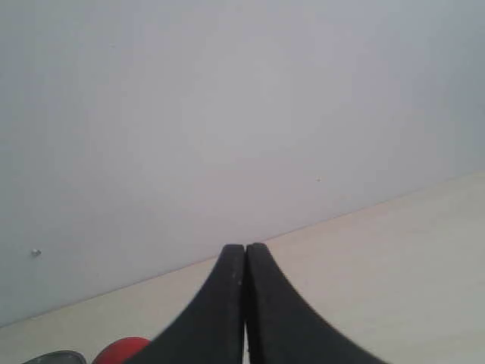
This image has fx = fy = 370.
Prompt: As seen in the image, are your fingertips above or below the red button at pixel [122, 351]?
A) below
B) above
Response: B

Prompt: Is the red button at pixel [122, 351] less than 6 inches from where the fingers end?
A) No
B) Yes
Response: A

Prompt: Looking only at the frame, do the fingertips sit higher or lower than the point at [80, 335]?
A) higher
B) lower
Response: A

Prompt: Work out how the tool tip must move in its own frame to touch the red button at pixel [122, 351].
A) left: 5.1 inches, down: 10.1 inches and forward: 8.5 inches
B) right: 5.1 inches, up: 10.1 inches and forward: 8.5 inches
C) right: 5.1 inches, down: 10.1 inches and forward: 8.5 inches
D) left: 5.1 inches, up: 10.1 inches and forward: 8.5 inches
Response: A

